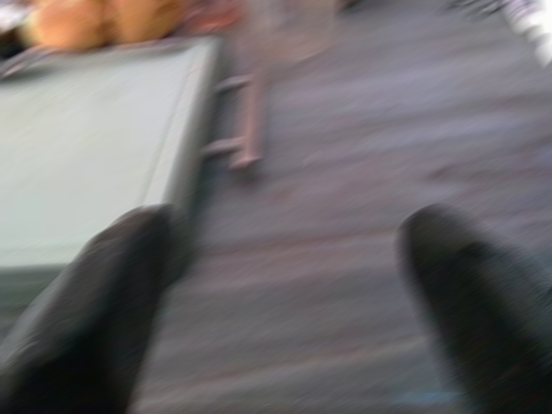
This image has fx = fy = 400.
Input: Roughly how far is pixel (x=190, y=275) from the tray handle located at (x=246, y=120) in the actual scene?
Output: 113 millimetres.
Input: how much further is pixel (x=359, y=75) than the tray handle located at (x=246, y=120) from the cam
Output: 67 millimetres.
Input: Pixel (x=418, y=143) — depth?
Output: 239 millimetres.
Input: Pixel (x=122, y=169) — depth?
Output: 216 millimetres.
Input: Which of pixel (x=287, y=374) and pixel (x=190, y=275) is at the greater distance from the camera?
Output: Pixel (x=190, y=275).
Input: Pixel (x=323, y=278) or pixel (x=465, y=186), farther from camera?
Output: Pixel (x=465, y=186).
